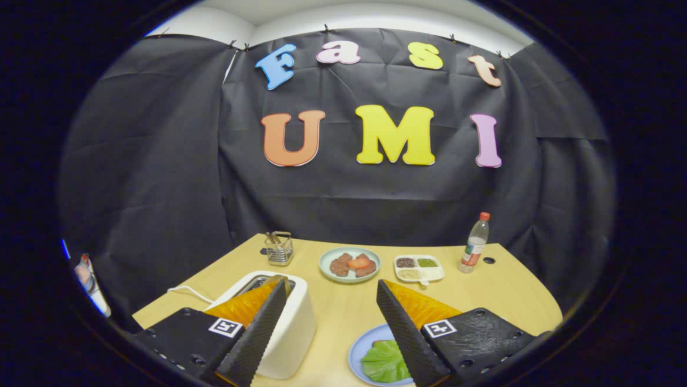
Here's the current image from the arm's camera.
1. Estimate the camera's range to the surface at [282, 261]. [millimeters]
570 millimeters
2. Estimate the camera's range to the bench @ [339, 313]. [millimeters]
360 millimeters
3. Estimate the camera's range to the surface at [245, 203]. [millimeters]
884 millimeters
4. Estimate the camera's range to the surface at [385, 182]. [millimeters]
821 millimeters
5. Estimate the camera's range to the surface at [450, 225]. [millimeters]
811 millimeters
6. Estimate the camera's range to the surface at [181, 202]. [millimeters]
627 millimeters
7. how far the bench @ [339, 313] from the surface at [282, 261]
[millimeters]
295 millimeters
